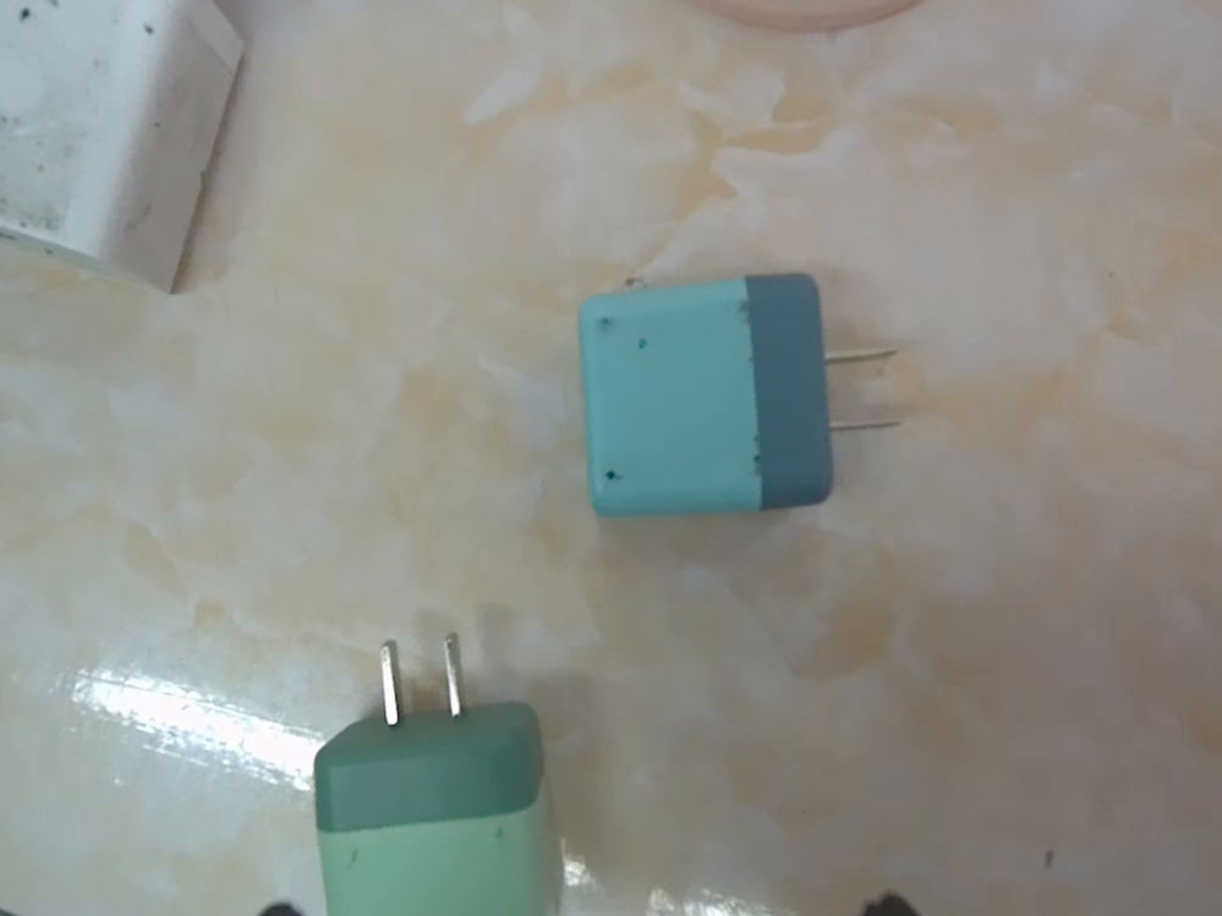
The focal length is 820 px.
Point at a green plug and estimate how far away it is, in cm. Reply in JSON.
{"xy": [434, 834], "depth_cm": 14.2}
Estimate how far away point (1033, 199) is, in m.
0.176
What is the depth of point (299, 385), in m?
0.182
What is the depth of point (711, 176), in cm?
18.0
